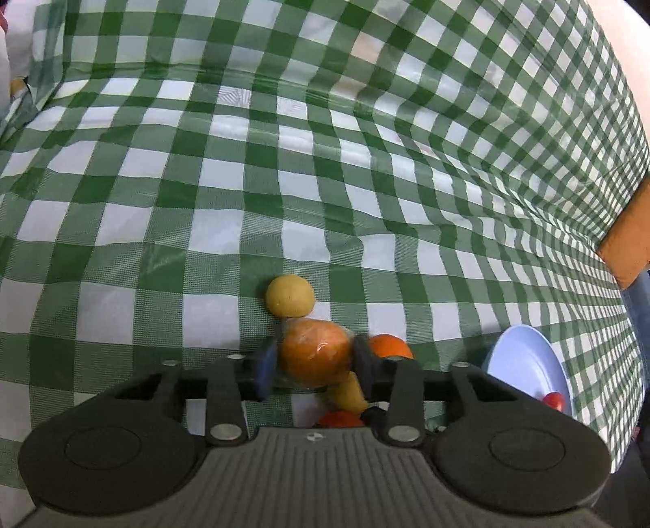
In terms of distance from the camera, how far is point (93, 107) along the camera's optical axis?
184 millimetres

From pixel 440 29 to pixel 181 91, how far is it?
297 mm

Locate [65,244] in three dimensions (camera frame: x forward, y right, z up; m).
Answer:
(0.130, -0.147, 0.016)

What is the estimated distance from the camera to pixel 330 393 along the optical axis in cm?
16.5

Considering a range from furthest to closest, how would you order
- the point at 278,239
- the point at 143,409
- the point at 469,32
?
the point at 469,32
the point at 278,239
the point at 143,409

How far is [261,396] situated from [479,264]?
10.97 inches

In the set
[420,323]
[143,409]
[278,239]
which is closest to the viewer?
[143,409]

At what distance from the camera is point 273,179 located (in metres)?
0.226

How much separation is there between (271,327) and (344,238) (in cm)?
9.0

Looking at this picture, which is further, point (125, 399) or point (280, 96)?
point (280, 96)

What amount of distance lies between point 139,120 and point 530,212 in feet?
1.860

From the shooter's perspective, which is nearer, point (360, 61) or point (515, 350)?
point (515, 350)

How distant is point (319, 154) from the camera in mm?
260

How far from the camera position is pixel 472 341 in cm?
23.4

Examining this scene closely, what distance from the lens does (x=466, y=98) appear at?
12.74 inches

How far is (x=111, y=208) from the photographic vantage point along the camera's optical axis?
155 mm

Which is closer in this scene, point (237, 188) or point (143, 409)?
point (143, 409)

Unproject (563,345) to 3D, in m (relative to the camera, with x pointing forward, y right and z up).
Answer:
(0.319, 0.359, -0.109)

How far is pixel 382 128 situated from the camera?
32.9cm

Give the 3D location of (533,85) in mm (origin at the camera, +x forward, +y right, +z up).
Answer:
(304, 331, 284)

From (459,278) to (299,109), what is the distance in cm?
23.6

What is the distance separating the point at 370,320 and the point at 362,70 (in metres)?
0.273

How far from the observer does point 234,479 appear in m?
0.045
